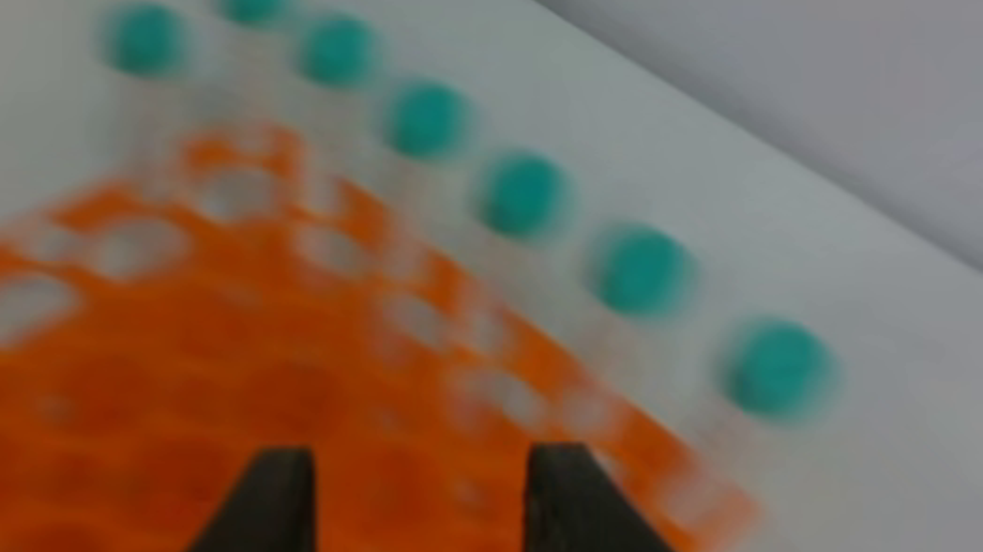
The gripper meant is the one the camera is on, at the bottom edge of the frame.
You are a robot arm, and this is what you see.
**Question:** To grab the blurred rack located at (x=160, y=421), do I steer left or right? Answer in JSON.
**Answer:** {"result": "left"}

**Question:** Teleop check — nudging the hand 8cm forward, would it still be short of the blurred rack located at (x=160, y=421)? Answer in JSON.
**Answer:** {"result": true}

